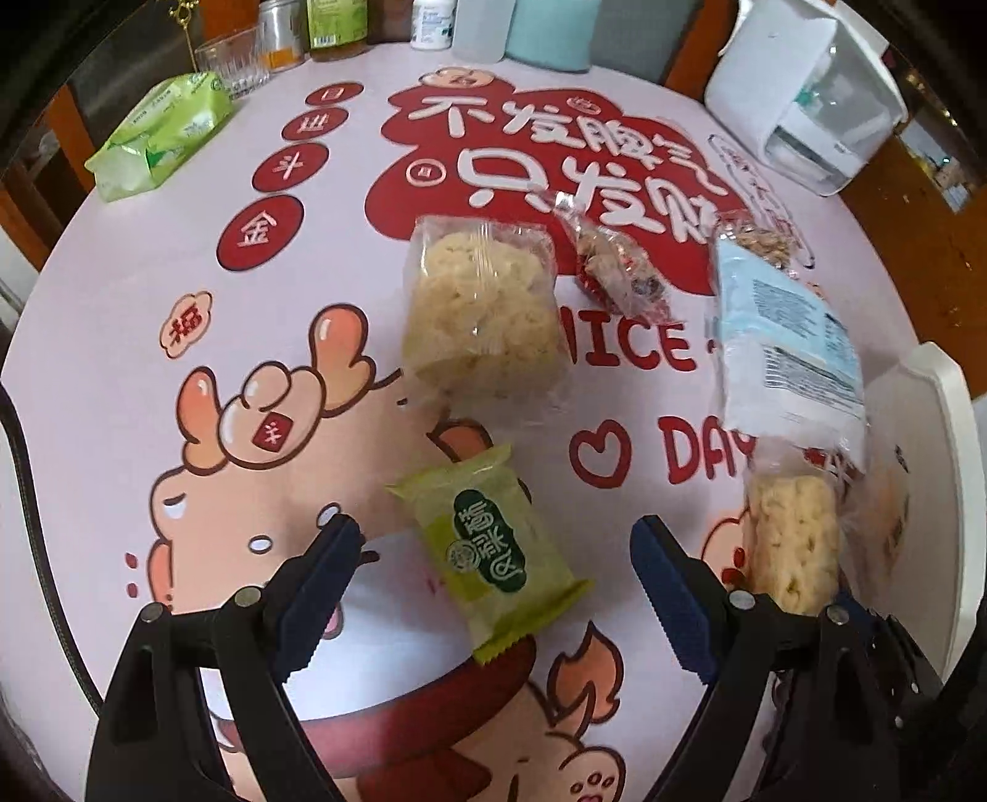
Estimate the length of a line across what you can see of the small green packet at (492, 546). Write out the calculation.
Actual size ≈ 3.7 cm
Opposite edges: (441, 573), (540, 522)
Size in pixels = √((540 − 441)² + (573 − 522)²) = 111 px
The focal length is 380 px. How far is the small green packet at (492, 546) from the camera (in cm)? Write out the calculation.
Depth = focal length × actual size ÷ size in pixels = 380 × 3.7 ÷ 111 = 12.7 cm
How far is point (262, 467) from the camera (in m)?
0.133
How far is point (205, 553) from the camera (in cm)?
11.7
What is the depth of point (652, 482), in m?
0.156
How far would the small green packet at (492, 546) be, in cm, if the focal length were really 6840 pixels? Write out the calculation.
Depth = focal length × actual size ÷ size in pixels = 6840 × 3.7 ÷ 111 = 228.0 cm
